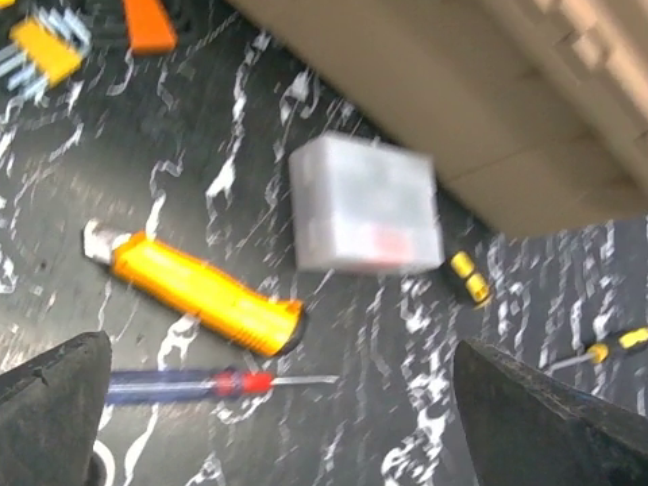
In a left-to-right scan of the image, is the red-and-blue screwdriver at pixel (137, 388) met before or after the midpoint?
Before.
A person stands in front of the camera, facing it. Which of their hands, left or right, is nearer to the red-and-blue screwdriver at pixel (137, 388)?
Right.
